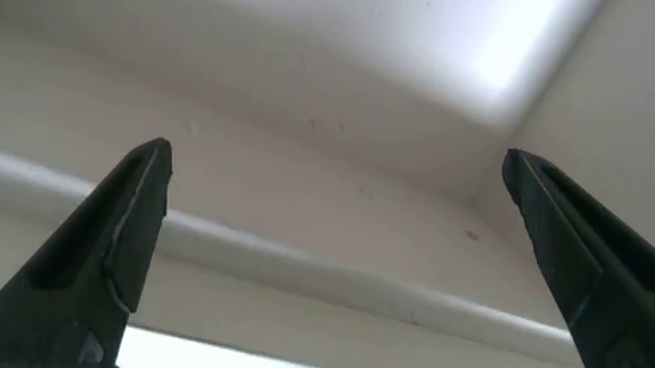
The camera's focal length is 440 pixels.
Find the distance between the spot at pixel x=584, y=61 and the camera. Use inches. Roughly is fine.
Answer:
11 in, roughly.
Find the distance between the spot at pixel x=435, y=116 and the camera. Use inches. Roughly is fine.
Answer:
12 in, roughly.
Find the distance between the spot at pixel x=414, y=121 and the camera. Use inches. Roughly is fine.
Answer:
12 in, roughly.
